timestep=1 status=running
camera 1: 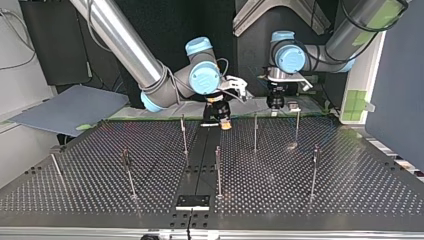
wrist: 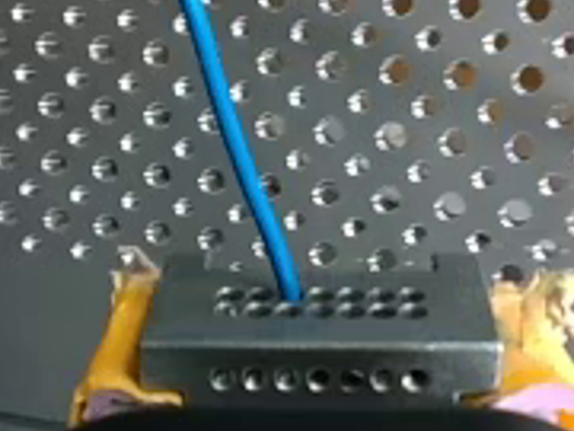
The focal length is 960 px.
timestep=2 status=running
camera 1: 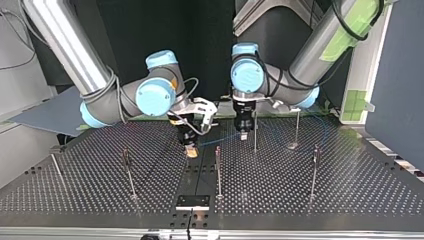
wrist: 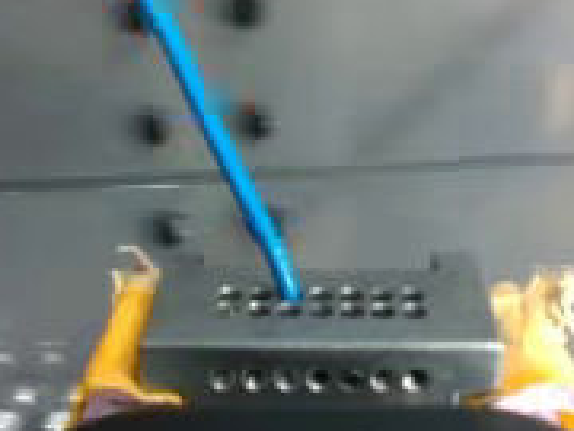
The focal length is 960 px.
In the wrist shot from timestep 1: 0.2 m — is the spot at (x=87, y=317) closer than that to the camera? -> No.
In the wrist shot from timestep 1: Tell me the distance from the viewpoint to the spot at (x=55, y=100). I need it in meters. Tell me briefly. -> The depth is 0.342 m.
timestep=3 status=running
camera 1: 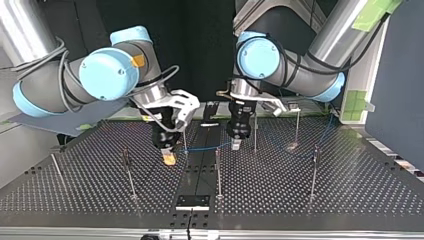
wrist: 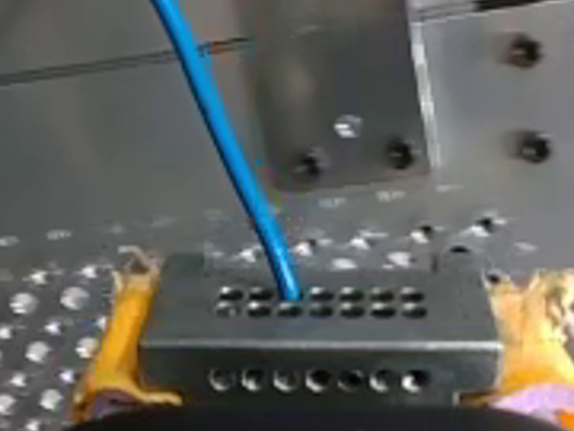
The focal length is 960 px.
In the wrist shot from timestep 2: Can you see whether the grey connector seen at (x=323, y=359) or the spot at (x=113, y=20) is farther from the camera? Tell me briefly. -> It would be the spot at (x=113, y=20).
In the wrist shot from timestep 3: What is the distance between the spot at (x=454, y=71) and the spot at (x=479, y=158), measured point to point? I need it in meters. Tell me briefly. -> Roughly 0.031 m in a straight line.
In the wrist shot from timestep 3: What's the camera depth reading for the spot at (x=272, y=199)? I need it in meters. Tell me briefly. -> 0.341 m, roughly.
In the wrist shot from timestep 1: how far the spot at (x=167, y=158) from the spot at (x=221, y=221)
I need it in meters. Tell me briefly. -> Around 0.028 m, point to point.
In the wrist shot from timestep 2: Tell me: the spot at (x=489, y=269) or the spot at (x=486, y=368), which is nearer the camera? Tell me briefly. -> the spot at (x=486, y=368)
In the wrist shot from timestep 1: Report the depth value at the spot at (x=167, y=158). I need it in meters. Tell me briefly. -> Roughly 0.327 m from the viewpoint.
